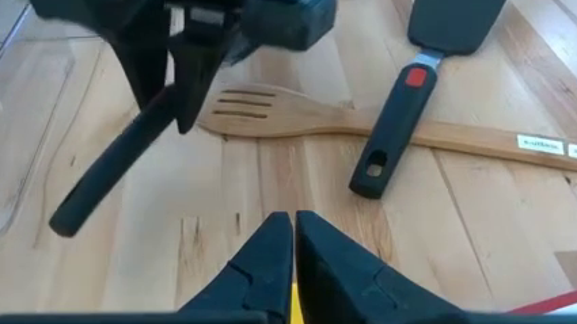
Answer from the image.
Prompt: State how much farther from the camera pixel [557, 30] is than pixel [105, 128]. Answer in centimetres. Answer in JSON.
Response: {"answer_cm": 5.7}

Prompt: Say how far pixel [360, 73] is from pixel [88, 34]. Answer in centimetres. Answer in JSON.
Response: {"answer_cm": 28.1}

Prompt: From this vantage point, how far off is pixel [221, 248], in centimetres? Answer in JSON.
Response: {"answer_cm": 27.1}

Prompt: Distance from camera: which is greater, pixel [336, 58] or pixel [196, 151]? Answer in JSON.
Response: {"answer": "pixel [336, 58]"}

